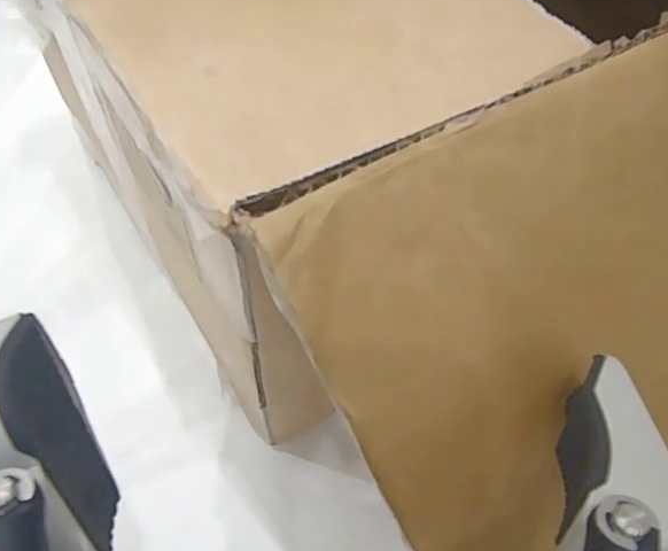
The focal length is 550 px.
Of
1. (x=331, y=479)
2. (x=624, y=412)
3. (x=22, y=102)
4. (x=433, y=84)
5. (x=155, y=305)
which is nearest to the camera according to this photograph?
(x=624, y=412)

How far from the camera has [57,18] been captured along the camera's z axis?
0.167m

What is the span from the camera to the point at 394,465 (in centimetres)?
11.0

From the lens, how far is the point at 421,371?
0.373 feet

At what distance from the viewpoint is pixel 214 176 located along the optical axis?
11.8 centimetres

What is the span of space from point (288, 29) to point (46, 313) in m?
0.207

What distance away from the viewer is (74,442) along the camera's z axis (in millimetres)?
102

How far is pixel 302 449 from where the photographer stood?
0.244 meters

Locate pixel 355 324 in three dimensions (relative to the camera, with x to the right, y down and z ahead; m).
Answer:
(0.004, 0.010, 0.110)

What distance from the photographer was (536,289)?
125 mm

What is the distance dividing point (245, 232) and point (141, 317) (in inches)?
7.39

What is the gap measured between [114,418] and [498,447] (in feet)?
0.631

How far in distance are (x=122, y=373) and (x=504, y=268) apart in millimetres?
204

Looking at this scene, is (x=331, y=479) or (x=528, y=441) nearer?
(x=528, y=441)

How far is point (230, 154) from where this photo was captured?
121mm

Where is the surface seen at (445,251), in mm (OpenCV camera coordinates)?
(24, -5, 118)

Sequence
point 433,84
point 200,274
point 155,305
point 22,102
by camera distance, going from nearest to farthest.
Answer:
point 433,84 → point 200,274 → point 155,305 → point 22,102

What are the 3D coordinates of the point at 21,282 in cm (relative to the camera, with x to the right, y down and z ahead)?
(-16.9, 0.3, 28.7)

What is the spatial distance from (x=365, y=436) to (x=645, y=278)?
0.082 metres

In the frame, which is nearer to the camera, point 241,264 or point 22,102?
point 241,264

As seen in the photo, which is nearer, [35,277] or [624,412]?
[624,412]

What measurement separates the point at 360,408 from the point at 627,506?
49mm

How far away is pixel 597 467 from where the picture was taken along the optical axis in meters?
0.097
